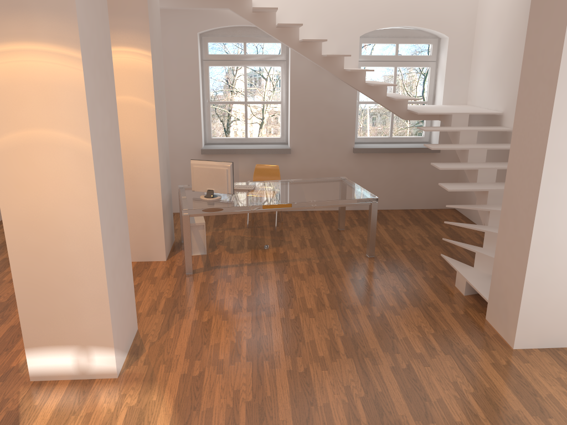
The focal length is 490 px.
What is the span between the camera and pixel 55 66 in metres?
2.98

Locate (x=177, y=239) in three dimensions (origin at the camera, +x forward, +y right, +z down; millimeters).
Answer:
(6478, -1399, 354)

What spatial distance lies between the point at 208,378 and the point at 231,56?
508 cm

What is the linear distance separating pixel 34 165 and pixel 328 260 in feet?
11.5

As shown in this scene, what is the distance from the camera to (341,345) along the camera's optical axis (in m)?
4.09

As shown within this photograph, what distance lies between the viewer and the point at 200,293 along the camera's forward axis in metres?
4.98

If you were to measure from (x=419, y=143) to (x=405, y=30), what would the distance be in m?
1.74

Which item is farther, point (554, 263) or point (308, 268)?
point (308, 268)

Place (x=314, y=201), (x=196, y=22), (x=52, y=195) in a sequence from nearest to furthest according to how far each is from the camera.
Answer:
1. (x=52, y=195)
2. (x=314, y=201)
3. (x=196, y=22)

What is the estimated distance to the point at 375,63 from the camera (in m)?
7.45

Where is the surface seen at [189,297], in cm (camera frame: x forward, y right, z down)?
(489, -94, 85)

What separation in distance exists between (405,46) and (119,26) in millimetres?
5812

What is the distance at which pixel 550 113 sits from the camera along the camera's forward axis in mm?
3505

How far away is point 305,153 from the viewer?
7454 millimetres

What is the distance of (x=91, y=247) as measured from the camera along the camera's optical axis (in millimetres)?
3341

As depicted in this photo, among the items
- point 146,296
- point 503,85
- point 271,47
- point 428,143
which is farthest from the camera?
point 271,47

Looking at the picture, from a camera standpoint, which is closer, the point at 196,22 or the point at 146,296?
the point at 146,296

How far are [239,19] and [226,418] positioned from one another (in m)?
5.42

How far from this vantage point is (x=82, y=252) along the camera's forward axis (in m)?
3.34

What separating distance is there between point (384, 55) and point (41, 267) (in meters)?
5.85

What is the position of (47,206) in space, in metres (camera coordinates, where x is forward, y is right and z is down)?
(3.24, -1.56, -0.04)

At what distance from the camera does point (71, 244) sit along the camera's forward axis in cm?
332
